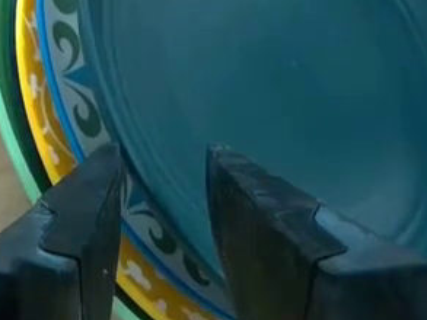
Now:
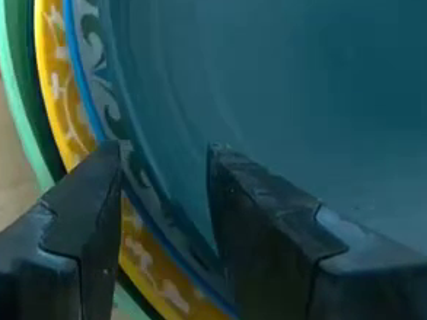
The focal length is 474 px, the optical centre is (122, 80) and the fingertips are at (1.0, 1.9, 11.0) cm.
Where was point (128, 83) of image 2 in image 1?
[108, 86]
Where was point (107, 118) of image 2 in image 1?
[75, 116]
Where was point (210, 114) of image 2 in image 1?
[173, 113]
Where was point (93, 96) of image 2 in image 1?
[63, 96]
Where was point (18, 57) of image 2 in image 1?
[0, 57]
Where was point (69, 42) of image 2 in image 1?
[41, 47]
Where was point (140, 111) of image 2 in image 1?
[120, 112]
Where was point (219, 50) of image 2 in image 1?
[183, 55]
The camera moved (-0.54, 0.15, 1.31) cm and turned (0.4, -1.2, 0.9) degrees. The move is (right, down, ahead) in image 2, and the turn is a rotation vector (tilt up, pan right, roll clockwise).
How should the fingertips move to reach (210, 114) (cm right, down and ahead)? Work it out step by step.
Same point in image 1: (173, 113)
Lens distortion: small
Without the rotation = (173, 113) rotated by (-0.4, 1.2, -0.9) degrees = (184, 116)
Parallax in x = 184 - 210 = -26 px
Pixels from centre = 184 - 122 = 62 px
Depth = (focal length * move right - pixels from centre * move ahead) / parallax = (474 * (-0.54) - 62 * 1.31) / (-26) = (-255.96 - 81.22) / (-26) = -337.18 / (-26) = 13.0 cm
Right of the camera = (x - centre x) * depth / focal length = (210 - 122) * 13.0 / 474 = 2.4 cm
Down from the camera = (y - centre y) * depth / focal length = (114 - 80) * 13.0 / 474 = 0.9 cm
Offset = (right, down, depth) - fingertips = (2.4, 0.9, 13.0) - (1.0, 1.9, 11.0) = (1.4, -1.0, 2.0) cm
Would closing now pinch that exact spot? no
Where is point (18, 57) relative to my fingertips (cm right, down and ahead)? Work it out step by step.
Same point in image 1: (0, 57)
Lens distortion: small
Without the rotation = (0, 57) rotated by (-0.4, 1.2, -0.9) degrees = (10, 62)
Parallax in x = 10 - 18 = -8 px, too small to triangulate
Depth ≈ 11.8 cm
Right of the camera = (x - centre x) * depth / focal length = (18 - 122) * 11.8 / 474 = -2.6 cm
Down from the camera = (y - centre y) * depth / focal length = (57 - 80) * 11.8 / 474 = -0.6 cm
Offset = (right, down, depth) - fingertips = (-2.6, -0.6, 11.8) - (1.0, 1.9, 11.0) = (-3.6, -2.5, 0.8) cm
Would closing now pinch that exact spot? no
